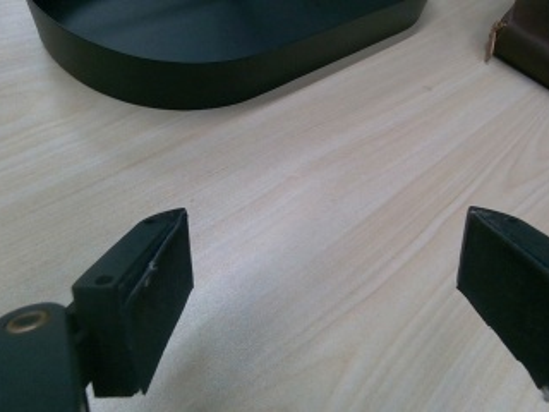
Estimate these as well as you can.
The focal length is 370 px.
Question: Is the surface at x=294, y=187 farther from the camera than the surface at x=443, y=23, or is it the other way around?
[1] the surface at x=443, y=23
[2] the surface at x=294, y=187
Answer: [1]

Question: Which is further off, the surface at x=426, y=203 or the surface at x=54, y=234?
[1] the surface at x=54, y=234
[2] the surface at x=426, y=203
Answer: [2]

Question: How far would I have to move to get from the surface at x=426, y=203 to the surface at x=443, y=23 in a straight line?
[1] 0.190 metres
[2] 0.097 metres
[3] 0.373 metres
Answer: [1]

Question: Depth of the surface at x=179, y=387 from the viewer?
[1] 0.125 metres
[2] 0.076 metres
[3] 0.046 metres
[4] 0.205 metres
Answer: [1]

